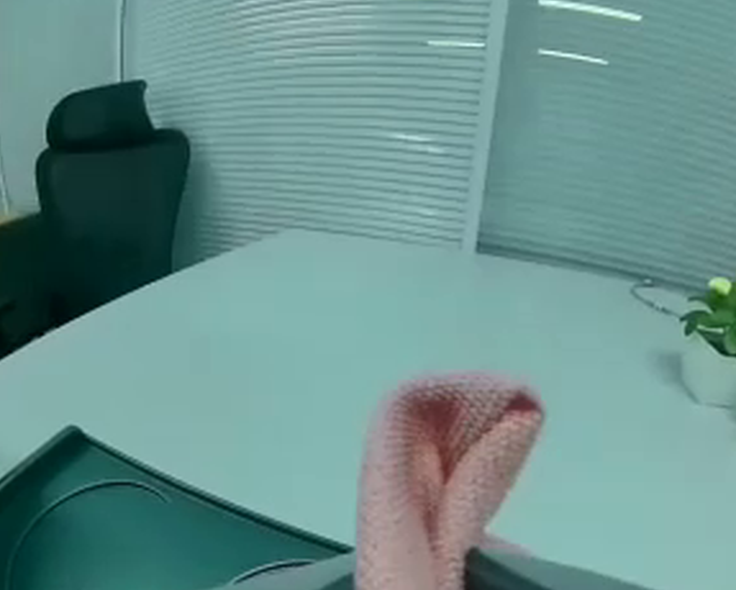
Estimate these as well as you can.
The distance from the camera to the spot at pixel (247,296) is 55 centimetres.
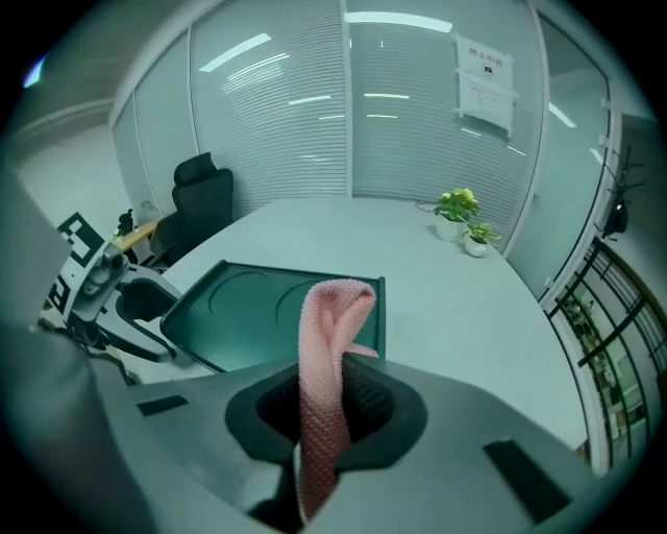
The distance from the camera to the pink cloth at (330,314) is 10 centimetres.
